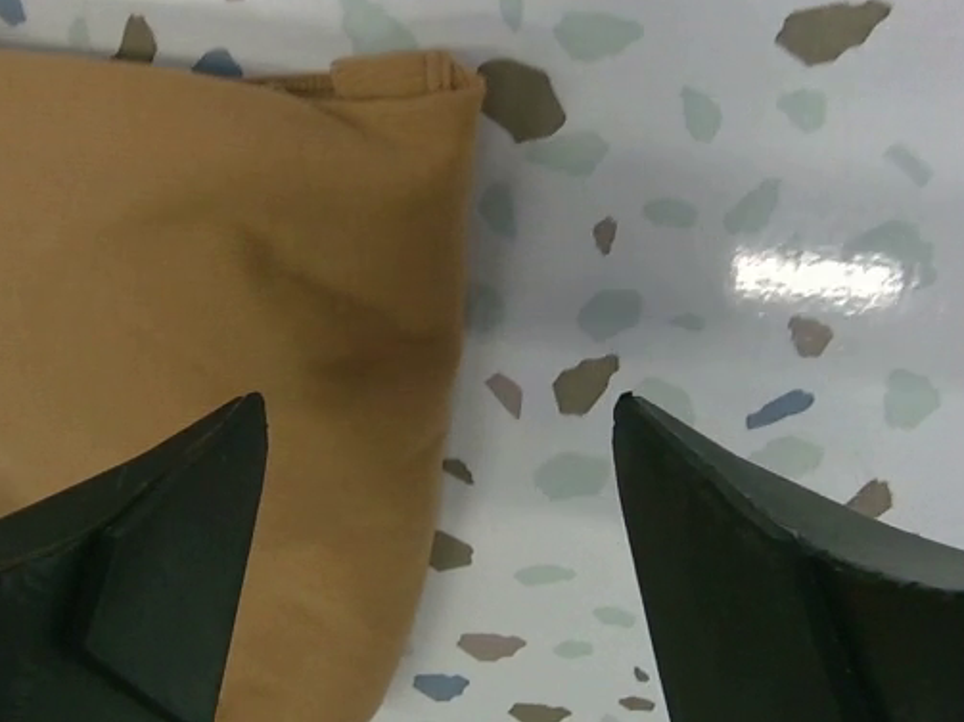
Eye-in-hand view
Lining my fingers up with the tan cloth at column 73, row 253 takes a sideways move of 77 millimetres left.
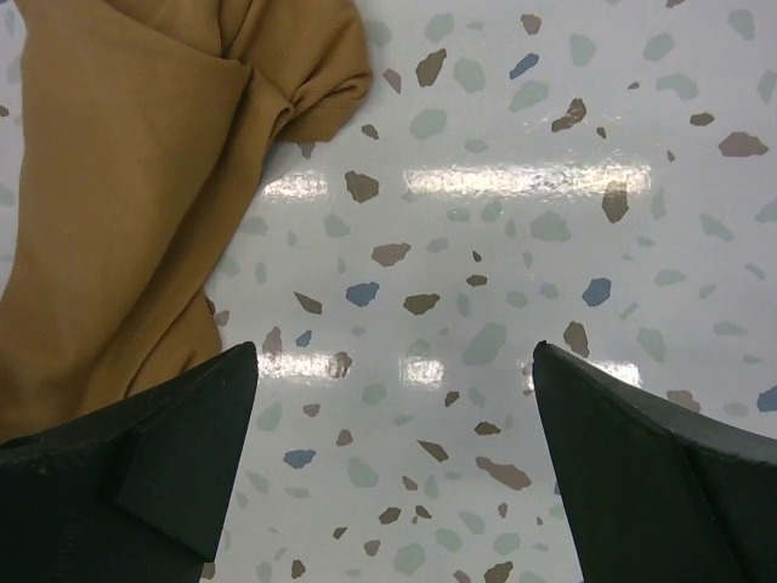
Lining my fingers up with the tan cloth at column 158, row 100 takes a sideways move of 101 millimetres left.
